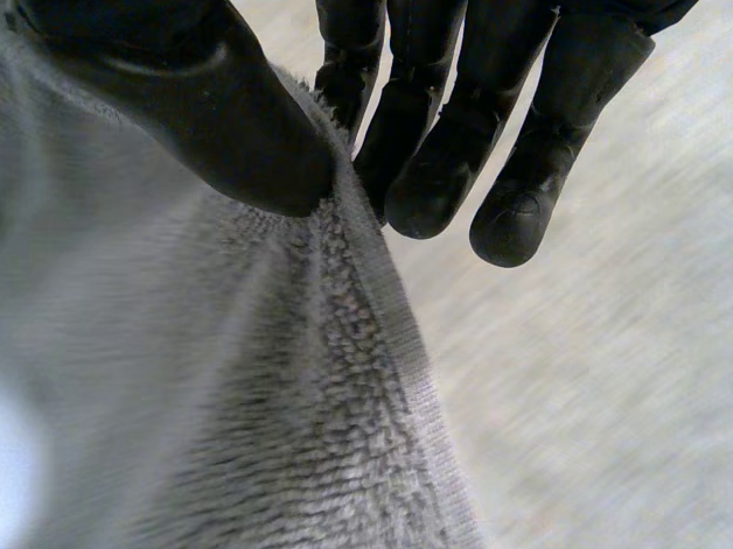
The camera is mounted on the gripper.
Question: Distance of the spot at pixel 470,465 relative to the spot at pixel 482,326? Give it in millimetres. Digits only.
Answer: 164

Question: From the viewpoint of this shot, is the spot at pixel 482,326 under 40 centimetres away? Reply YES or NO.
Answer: NO

